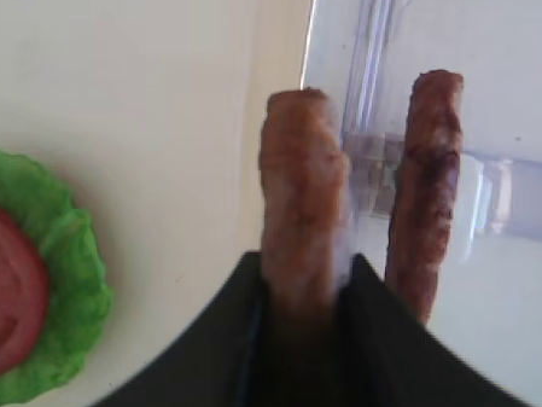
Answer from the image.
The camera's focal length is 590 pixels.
Q: Roughly how far is pixel x=354, y=35 from pixel x=489, y=250 in the actual scene?
A: 11.1 centimeters
Q: How far from the camera would you say pixel x=354, y=35 is?
A: 25.1 centimeters
Q: How far is pixel x=359, y=175 to pixel x=237, y=343?
A: 18.4 centimeters
Q: Is pixel x=202, y=399 less than 20 centimeters away from where the picture was taken?
A: Yes
Q: Looking at this photo, what's the depth of pixel x=479, y=0?
A: 23.8 centimeters
Q: Order pixel x=489, y=250 and pixel x=237, y=343 by distance to the camera: which is closest?
A: Pixel x=237, y=343
